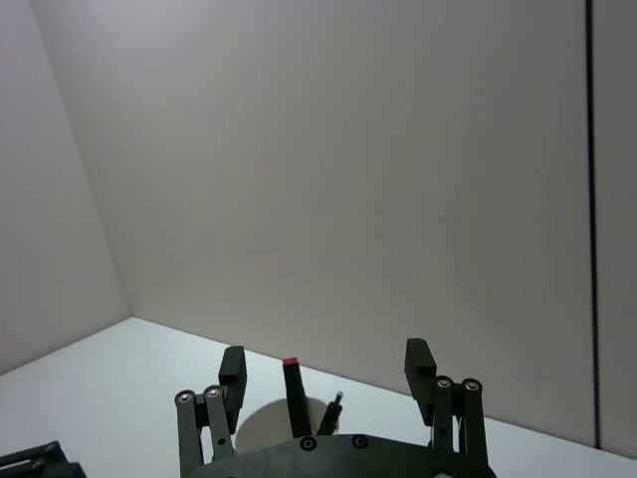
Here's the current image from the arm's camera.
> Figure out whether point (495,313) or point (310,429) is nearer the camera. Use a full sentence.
Between point (310,429) and point (495,313), the lens is nearest to point (310,429).
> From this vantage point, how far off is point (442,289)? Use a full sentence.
The z-distance from the camera to point (442,289) is 43.8 cm.
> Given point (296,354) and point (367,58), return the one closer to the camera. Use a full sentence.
Of point (296,354) and point (367,58), nearest the camera position is point (367,58).
